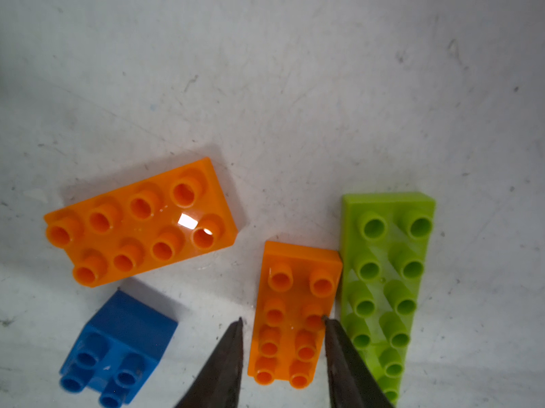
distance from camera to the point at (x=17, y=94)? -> 8.4 cm
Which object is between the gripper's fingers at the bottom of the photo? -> An orange toy brick
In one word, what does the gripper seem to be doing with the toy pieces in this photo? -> Grasping
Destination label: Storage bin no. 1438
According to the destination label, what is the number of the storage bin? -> No. 1438
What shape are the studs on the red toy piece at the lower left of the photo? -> Round, but that piece is blue
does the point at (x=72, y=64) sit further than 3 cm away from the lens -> Yes
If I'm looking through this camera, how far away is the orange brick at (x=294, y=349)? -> 10.0 cm
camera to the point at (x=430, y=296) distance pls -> 10.2 cm
